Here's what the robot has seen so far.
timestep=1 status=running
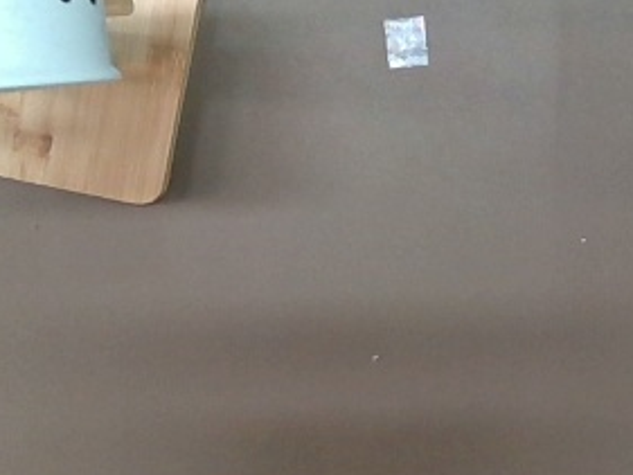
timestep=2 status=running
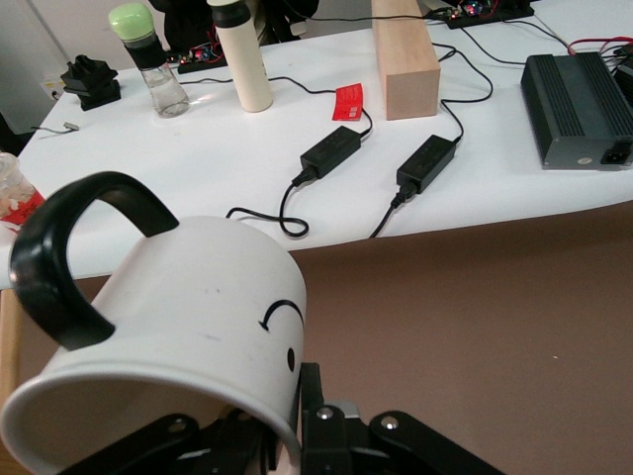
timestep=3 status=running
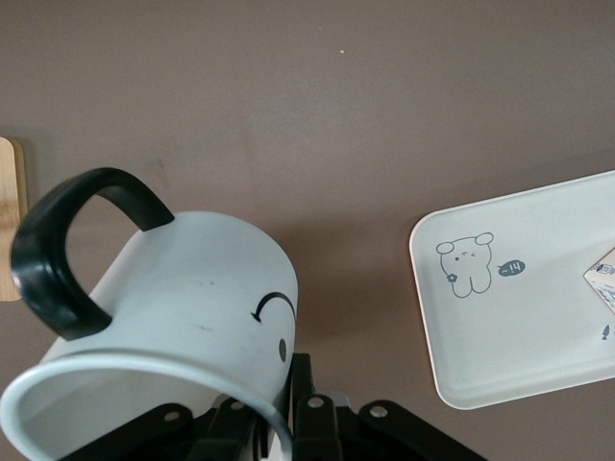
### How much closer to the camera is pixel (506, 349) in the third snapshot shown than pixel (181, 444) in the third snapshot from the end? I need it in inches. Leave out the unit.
6.2

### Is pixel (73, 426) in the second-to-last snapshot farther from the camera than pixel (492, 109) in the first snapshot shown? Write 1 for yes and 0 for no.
0

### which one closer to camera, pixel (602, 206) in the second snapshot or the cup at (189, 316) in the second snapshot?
cup at (189, 316) in the second snapshot

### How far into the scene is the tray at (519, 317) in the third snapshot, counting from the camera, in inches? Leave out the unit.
15.4

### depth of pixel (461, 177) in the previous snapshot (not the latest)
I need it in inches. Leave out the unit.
24.0

